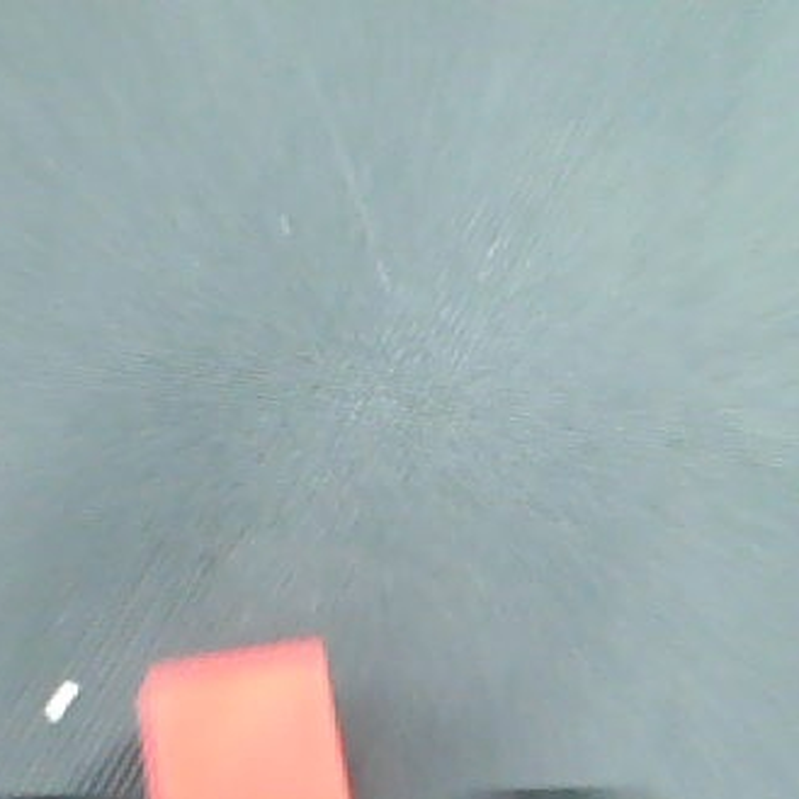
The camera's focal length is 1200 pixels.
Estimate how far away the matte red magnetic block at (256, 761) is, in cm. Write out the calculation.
Real size ≈ 3.9 cm
Opposite edges: (144, 779), (345, 747)
Apparent size = sqrt((345 - 144)^2 + (779 - 747)^2) = 204 px
Depth = focal length * real size / apparent size = 1200 * 3.9 / 204 = 22.9 cm
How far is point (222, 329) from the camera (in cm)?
30.5
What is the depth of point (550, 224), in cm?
31.8
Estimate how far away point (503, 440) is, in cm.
29.4
